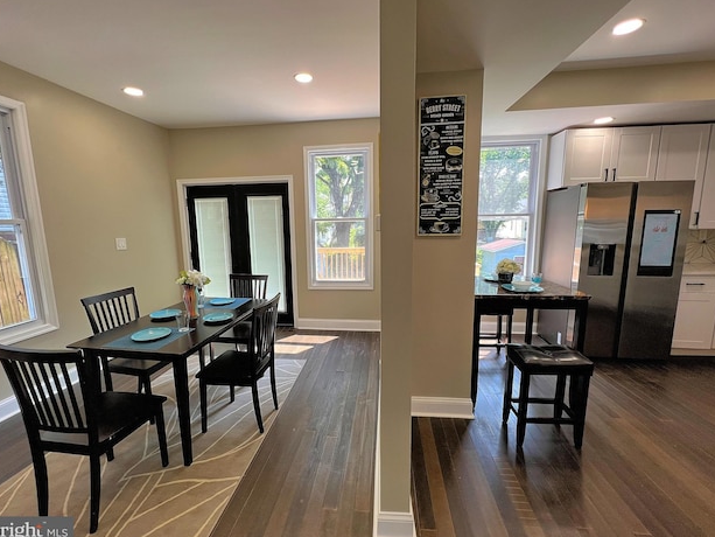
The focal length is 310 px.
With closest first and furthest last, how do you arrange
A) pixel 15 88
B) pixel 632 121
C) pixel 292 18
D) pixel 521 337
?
pixel 292 18
pixel 15 88
pixel 632 121
pixel 521 337

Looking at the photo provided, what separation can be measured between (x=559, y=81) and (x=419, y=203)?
6.15 feet

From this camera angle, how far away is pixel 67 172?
9.56 ft

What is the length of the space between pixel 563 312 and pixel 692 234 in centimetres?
172

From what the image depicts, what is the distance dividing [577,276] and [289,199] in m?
3.44

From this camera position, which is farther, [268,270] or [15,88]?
[268,270]

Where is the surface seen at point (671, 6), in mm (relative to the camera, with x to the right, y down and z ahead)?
(1903, -1589, 1889)

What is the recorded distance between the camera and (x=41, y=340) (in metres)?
2.70

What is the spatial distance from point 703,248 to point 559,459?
3321mm

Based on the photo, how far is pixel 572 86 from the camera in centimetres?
273

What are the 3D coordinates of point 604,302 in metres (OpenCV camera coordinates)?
(2.56, 0.35, 3.24)

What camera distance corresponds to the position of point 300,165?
4044mm

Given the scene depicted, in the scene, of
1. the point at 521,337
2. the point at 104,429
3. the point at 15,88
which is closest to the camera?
the point at 104,429

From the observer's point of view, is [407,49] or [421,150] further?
[421,150]

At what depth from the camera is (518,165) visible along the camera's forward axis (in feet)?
12.5

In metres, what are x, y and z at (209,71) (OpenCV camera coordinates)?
(-1.24, -1.65, 2.60)

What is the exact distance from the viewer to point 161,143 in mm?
4074

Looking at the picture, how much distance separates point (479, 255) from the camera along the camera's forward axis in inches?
159

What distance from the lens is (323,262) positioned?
427 centimetres

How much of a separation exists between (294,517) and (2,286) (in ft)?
9.55

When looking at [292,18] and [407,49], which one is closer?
[407,49]

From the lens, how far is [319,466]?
1.92m

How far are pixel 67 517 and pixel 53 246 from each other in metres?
2.30
